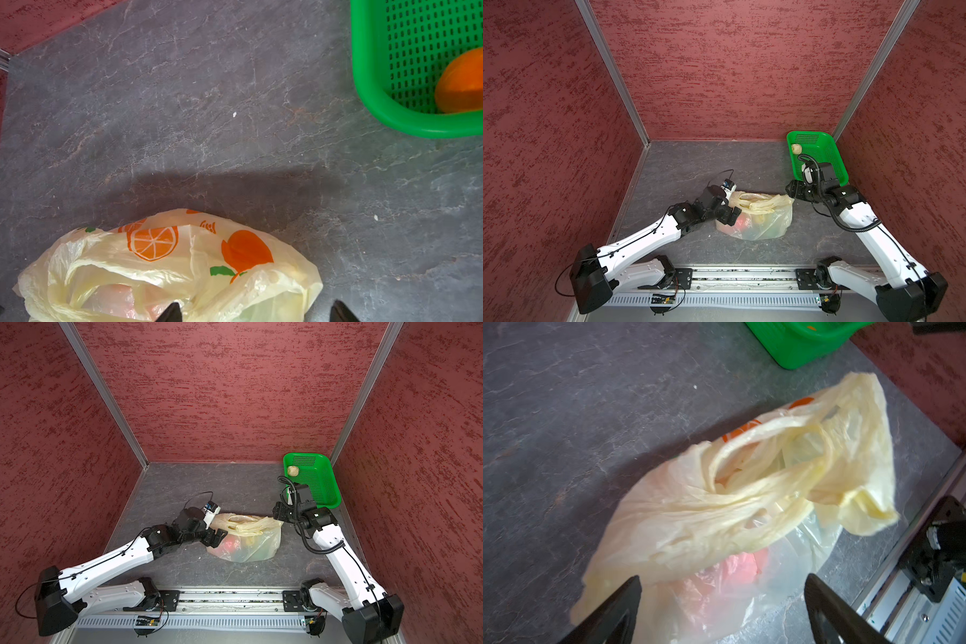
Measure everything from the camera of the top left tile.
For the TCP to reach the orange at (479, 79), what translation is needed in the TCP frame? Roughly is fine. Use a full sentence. The end effector reaches the orange at (479, 79) with its fingertips after moving 8 in right, 3 in up and 6 in forward.
